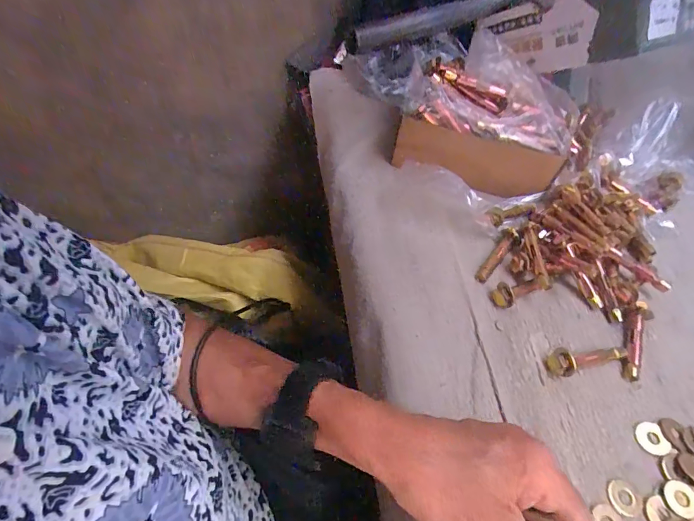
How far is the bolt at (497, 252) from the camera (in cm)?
34.6
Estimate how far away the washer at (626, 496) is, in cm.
25.1
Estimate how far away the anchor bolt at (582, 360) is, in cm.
29.8
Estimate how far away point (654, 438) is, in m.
0.273
